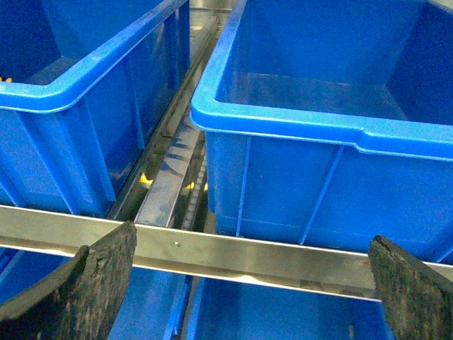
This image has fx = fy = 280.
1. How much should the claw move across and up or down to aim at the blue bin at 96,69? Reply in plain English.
You point straight at the blue bin at 96,69 after moving 11.9cm to the left and 2.7cm up.
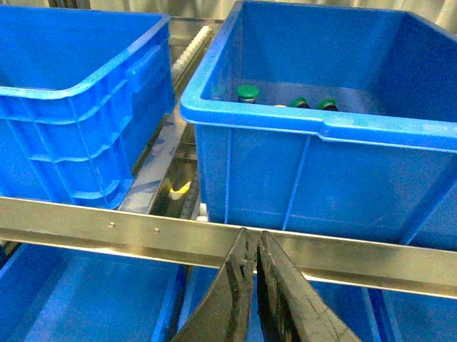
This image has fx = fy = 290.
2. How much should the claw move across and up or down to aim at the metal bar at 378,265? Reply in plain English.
You point straight at the metal bar at 378,265 after moving 15.9cm to the right and 17.5cm down.
